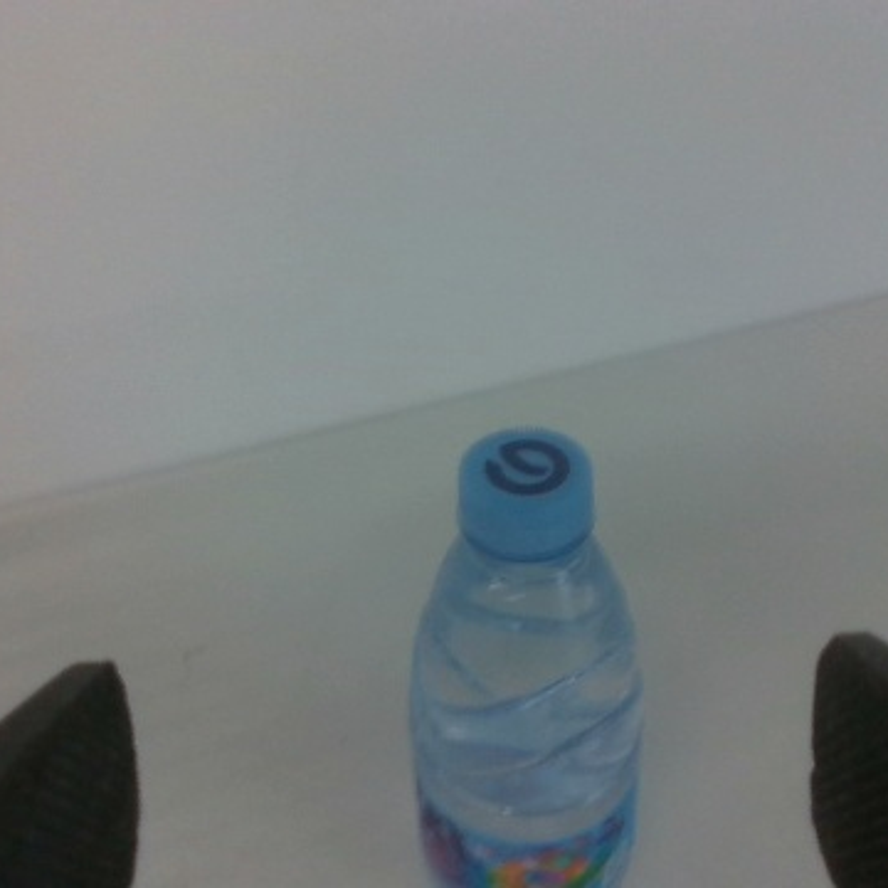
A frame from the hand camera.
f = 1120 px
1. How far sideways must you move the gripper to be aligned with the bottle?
Centering the tool tip on the bottle calls for a sideways translation of 1.6 centimeters to the right.
